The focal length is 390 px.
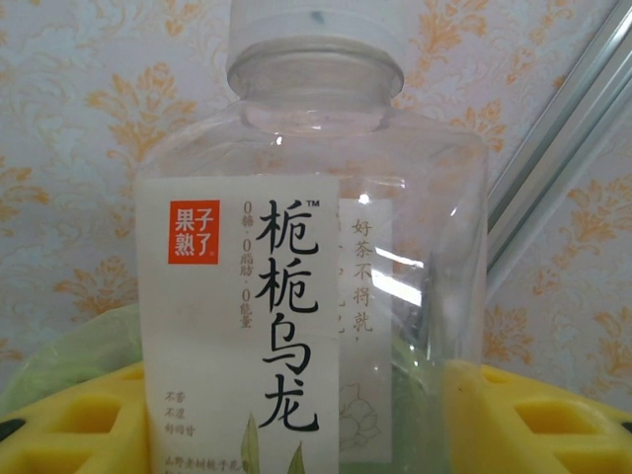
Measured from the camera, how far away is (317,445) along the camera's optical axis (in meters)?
0.07

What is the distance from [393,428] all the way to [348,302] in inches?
1.06

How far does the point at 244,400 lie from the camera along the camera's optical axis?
64 millimetres

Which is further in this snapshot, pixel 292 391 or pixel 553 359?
pixel 553 359

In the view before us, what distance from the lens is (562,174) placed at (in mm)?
293

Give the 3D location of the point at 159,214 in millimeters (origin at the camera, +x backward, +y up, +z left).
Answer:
(-67, 3, 28)

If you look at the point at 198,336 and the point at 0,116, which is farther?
the point at 0,116

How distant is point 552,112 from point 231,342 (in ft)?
1.02

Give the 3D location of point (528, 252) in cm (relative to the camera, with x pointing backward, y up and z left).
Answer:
(-31.7, -1.5, -17.3)

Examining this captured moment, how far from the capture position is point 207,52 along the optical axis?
201 mm

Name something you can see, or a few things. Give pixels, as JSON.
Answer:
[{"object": "clear white-labelled plastic bottle", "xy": [296, 296]}]

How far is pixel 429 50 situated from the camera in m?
0.24

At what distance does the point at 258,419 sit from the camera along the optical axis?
0.06 meters

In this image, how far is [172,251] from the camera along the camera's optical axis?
0.07 meters

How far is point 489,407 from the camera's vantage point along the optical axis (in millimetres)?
67

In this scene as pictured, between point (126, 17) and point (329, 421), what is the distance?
0.20m

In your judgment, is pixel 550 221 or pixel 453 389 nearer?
pixel 453 389

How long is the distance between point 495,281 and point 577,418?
0.29m
